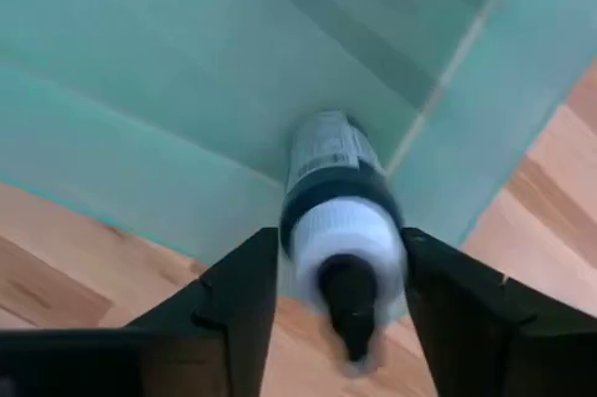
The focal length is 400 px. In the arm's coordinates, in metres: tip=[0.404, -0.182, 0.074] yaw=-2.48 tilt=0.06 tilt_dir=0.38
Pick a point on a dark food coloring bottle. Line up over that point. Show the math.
Dark food coloring bottle: pixel (343, 229)
Where the gripper would land: (339, 242)
Offset right in the image ≈ -0.001 m
Offset up in the image ≈ 0.015 m
Image right, in the arm's axes = (cos(yaw), sin(yaw)) = (cos(-2.48), sin(-2.48)) = (-0.789, -0.614)
Image up, in the arm's axes = (-sin(yaw), cos(yaw)) = (0.614, -0.789)
Move = offset right × image right + offset up × image up = -0.001 × (-0.789, -0.614) + 0.015 × (0.614, -0.789) = (0.010, -0.011) m
Target = tip + move = (0.404, -0.182) + (0.010, -0.011) = (0.414, -0.193) m
Distance to move = √(0.010² + (-0.011)²) = 0.015 m
Lined up before the move (within 0.02 m)? 0.015 < 0.02, so yes
